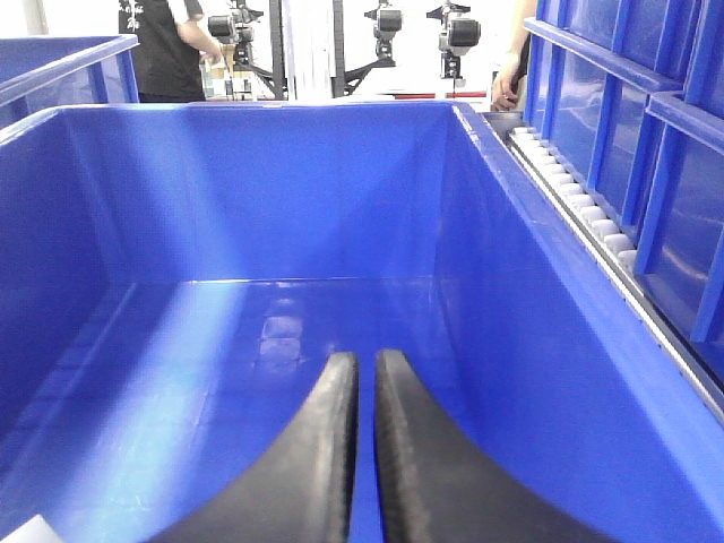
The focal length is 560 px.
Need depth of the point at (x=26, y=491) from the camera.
0.34m

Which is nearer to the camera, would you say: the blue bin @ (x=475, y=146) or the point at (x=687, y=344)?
the blue bin @ (x=475, y=146)

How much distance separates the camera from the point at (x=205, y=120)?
0.47m

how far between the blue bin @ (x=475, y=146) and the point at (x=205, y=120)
0.23m

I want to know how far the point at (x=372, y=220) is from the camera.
0.52m

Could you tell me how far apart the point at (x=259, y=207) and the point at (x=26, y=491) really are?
0.28m

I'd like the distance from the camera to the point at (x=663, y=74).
0.55m

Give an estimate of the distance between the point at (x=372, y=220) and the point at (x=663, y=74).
0.31m

